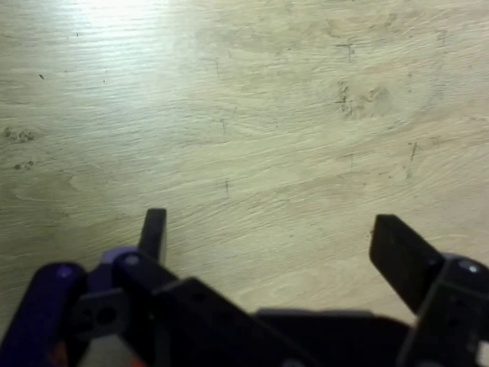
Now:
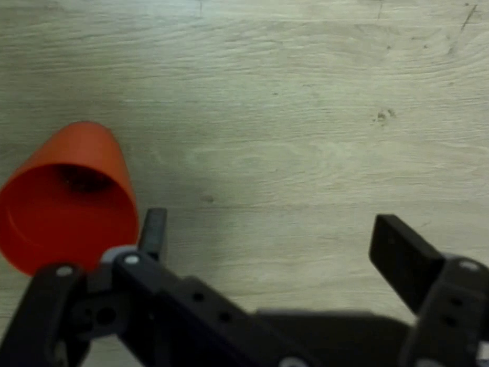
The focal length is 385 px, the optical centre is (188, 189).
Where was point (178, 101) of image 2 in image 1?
[220, 260]
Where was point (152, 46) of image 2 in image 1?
[196, 227]
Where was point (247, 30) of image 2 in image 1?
[261, 199]
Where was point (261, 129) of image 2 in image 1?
[285, 264]
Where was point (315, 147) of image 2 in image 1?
[328, 267]
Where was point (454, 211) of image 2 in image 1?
hidden
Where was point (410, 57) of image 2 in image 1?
[380, 187]
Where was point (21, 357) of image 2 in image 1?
on the gripper
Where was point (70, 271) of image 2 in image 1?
on the gripper
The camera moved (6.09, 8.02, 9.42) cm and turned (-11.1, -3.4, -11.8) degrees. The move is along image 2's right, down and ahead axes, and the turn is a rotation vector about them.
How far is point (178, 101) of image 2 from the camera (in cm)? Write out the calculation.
In image 1: (220, 260)
Lens distortion: small
Without the rotation = (220, 260) rotated by (11.1, 3.4, 11.8) degrees = (235, 193)
Disparity in y = 193 - 101 = 92 px
Pixels from centre = 193 - 189 = 4 px
Depth = (focal length × move down - pixels from centre × move ahead) / disparity = (385 × 8.02 - 4 × 9.42) / 92 = (3087.7 - 37.68) / 92 = 3050.02 / 92 = 33.2 cm
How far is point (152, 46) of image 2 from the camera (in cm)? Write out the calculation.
In image 1: (196, 227)
Lens distortion: small
Without the rotation = (196, 227) rotated by (11.1, 3.4, 11.8) degrees = (219, 156)
Disparity in y = 156 - 46 = 110 px
Pixels from centre = 156 - 189 = -33 px
Depth = (focal length × move down - pixels from centre × move ahead) / disparity = (385 × 8.02 - (-33) × 9.42) / 110 = (3087.7 - (-310.86)) / 110 = 3398.56 / 110 = 30.9 cm
